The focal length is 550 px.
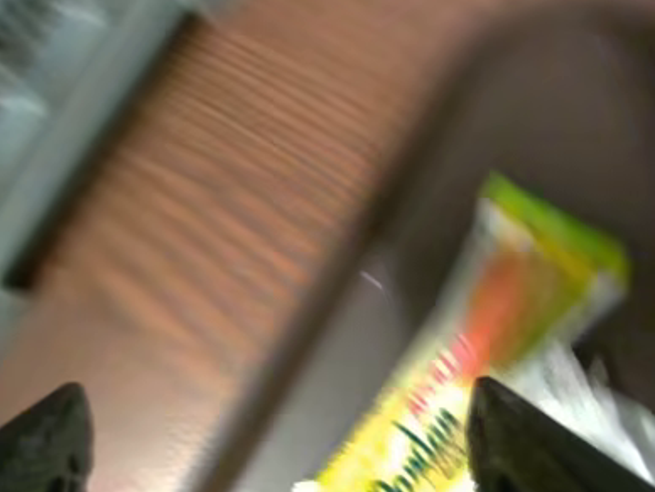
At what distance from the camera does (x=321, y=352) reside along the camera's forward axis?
0.683 ft

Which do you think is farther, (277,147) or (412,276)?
(277,147)

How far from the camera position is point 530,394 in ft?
0.570

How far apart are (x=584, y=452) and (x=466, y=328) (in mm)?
119

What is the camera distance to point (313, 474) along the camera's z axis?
200mm

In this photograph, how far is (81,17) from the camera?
19.2cm

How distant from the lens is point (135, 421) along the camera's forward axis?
0.704ft

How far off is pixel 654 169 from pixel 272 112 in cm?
14.5

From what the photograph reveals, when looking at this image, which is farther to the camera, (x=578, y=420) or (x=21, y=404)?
(x=21, y=404)

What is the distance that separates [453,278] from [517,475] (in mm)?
128

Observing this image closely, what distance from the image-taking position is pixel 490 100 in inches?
8.55

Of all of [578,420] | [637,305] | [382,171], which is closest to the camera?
[578,420]

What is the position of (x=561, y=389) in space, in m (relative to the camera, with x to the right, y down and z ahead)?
(0.070, 0.043, 0.174)

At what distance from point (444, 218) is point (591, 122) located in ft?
0.208

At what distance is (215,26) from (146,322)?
0.139 m

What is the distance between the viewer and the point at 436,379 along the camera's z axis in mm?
191

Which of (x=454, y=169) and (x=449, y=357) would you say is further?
(x=454, y=169)

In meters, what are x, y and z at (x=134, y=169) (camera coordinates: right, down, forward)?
(-0.087, -0.034, 0.238)

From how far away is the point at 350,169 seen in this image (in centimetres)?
22.4

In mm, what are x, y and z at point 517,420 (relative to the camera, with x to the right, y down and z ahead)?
(27, 25, 82)

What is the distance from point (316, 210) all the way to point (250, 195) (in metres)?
0.029

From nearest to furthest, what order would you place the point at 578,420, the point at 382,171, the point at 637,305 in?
the point at 578,420, the point at 637,305, the point at 382,171

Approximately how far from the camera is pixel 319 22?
24.0 cm
